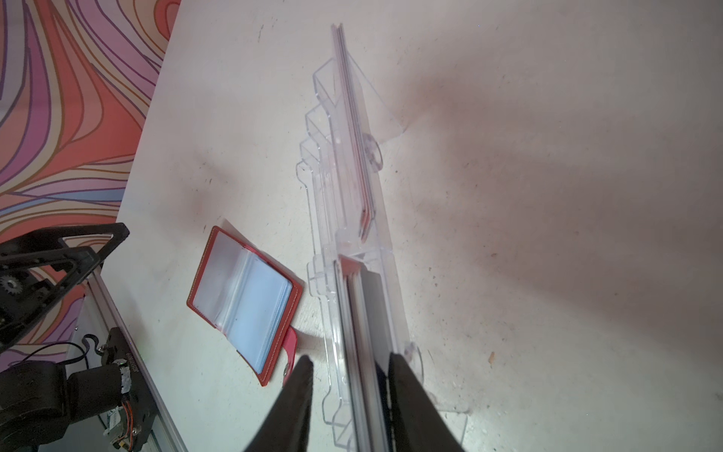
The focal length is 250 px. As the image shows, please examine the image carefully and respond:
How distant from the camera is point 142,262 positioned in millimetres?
445

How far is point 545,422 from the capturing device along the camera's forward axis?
5.70 inches

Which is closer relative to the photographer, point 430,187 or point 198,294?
point 430,187

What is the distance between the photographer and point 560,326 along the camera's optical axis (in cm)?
14.7

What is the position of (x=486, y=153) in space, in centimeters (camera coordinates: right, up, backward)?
(9.9, 4.8, -17.9)

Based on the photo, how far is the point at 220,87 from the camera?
381 millimetres

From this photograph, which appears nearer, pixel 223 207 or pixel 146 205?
pixel 223 207

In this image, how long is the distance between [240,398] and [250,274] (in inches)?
5.01

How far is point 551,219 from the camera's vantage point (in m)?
0.15

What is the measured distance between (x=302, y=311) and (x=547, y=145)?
0.23 m

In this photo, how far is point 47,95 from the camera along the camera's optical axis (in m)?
0.44

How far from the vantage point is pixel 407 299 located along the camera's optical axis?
7.69 inches

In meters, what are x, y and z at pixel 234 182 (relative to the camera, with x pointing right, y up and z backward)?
(-0.147, 0.053, -0.333)

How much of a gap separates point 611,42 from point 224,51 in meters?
0.45

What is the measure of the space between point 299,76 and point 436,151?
0.19 meters

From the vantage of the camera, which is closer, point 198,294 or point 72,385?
point 198,294

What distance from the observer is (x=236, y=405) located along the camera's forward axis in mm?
279
